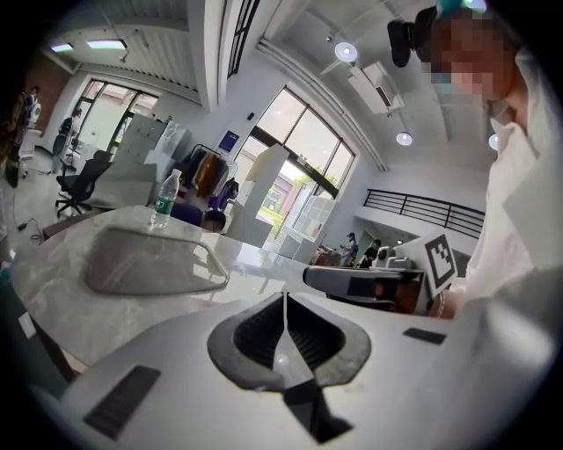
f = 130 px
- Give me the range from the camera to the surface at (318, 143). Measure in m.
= 3.89
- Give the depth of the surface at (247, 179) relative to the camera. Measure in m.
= 2.42
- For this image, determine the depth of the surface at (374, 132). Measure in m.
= 3.99
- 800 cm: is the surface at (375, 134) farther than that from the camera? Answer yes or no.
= no
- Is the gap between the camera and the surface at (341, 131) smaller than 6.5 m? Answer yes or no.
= yes
